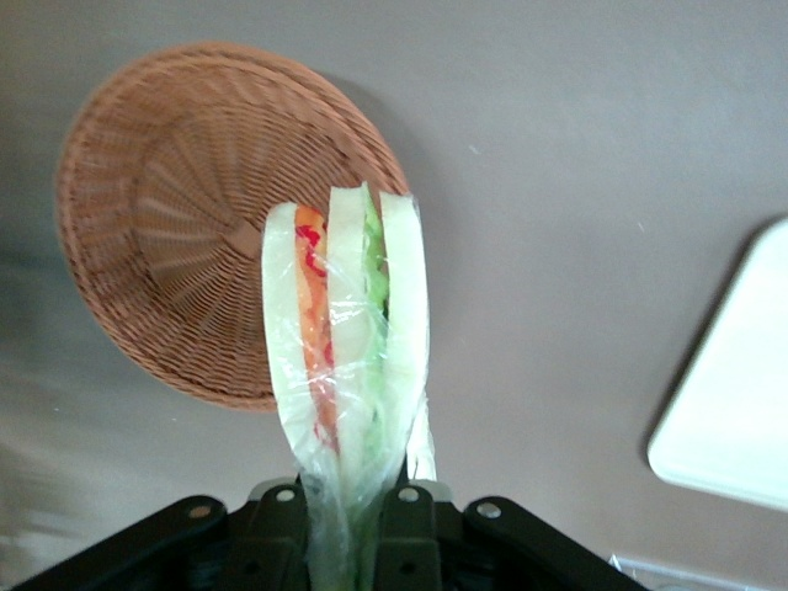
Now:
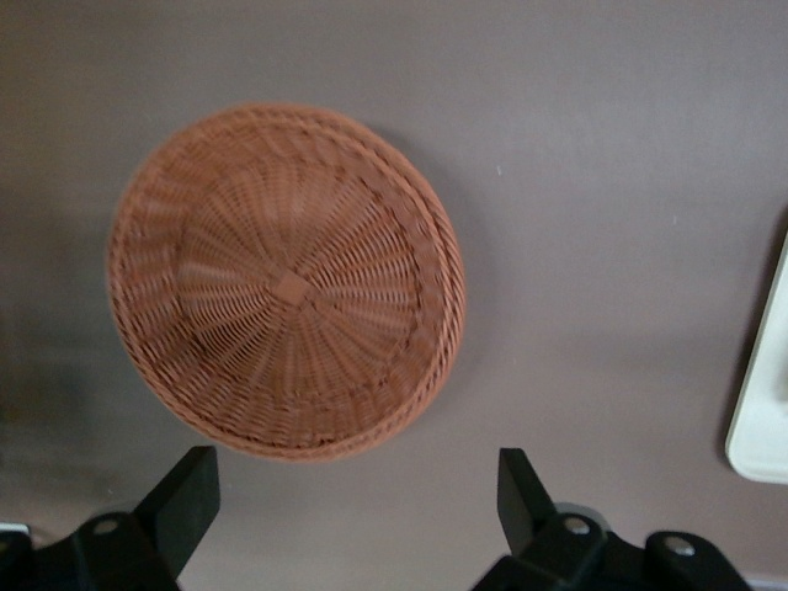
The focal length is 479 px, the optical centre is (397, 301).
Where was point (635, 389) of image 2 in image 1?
[574, 384]
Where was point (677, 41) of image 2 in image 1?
[678, 40]
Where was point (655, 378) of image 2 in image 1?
[595, 376]
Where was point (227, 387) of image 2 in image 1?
[176, 327]
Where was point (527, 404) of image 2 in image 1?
[469, 383]
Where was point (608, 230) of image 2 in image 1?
[574, 227]
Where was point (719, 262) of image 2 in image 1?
[676, 275]
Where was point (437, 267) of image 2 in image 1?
hidden
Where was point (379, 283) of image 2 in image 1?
hidden
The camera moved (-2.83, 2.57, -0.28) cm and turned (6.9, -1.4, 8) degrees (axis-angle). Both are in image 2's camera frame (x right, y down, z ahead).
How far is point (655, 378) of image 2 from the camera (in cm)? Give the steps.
Match in image 1: (595, 376)
Lens distortion: small
Without the rotation = (595, 376) rotated by (-6.9, 1.4, -8) degrees = (627, 407)
Shift in y = 407 - 378 = 29 px
Pixels from centre = 407 - 301 = 106 px
Depth = (focal length × move down - pixels from centre × move ahead) / shift = (479 × 2.57 - 106 × (-0.28)) / 29 = (1231.03 - (-29.68)) / 29 = 1260.71 / 29 = 43.5 cm
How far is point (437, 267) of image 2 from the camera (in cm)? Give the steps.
Match in image 1: hidden, so can't triangulate
Depth by eye ≈ 37.0 cm
